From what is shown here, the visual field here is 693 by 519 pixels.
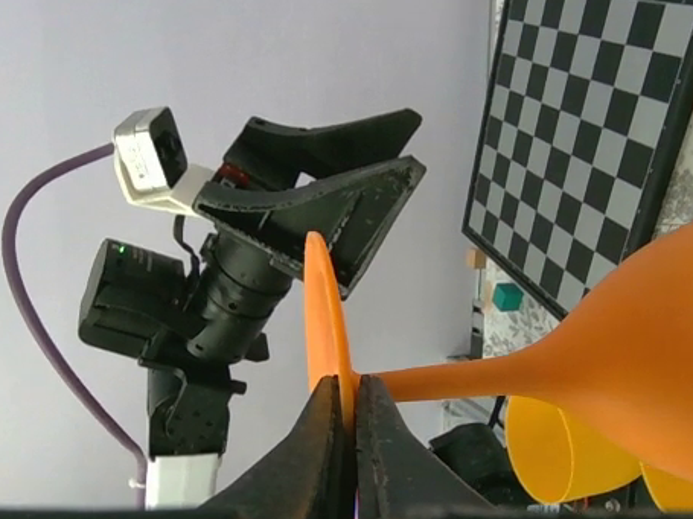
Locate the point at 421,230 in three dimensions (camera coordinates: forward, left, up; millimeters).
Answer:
(941, -106, 40)

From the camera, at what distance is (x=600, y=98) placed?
60.5 cm

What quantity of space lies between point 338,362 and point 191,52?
2.513 ft

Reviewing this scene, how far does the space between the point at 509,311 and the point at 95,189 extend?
1.717ft

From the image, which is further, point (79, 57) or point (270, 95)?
point (270, 95)

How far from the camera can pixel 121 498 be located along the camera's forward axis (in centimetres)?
86.4

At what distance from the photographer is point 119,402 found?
2.787 feet

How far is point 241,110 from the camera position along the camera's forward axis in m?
0.853

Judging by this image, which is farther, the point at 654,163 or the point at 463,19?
the point at 463,19

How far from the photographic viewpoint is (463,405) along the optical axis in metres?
0.906

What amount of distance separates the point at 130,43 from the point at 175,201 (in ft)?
1.617

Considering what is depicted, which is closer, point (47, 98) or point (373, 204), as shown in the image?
point (373, 204)

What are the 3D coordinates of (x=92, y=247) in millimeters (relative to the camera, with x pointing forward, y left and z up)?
(822, 315, 14)

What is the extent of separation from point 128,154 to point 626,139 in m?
0.413

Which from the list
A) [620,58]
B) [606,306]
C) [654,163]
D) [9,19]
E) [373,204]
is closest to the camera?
[606,306]

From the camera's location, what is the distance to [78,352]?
83.0 centimetres

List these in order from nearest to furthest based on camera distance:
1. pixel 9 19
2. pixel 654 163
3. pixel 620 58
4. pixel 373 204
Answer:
pixel 373 204
pixel 654 163
pixel 620 58
pixel 9 19

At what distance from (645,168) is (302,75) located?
0.470 meters

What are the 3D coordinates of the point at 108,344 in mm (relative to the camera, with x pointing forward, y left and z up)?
(442, 160, -58)

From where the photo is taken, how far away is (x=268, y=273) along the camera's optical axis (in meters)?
0.425

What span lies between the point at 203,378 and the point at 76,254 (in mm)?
433

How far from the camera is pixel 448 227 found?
95.3cm

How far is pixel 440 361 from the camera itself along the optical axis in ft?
3.191
